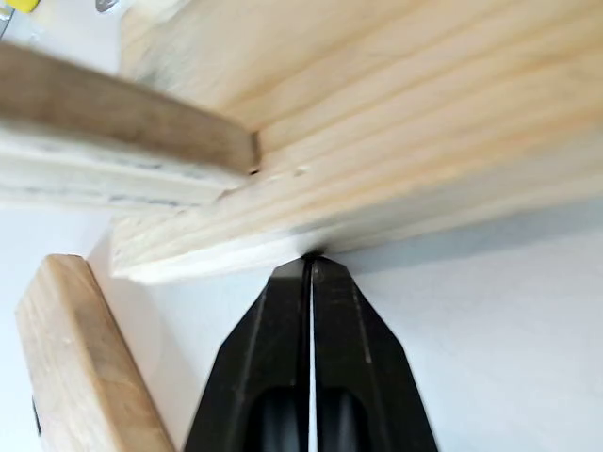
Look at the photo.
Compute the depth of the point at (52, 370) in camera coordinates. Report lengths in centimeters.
Roughly 16.3 centimeters.

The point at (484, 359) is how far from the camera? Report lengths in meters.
Roughly 0.080 meters.

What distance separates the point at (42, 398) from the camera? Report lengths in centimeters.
Roughly 16.5 centimeters.

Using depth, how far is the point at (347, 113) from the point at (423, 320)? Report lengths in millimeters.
Roughly 63 millimeters.

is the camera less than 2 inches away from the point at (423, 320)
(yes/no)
No.

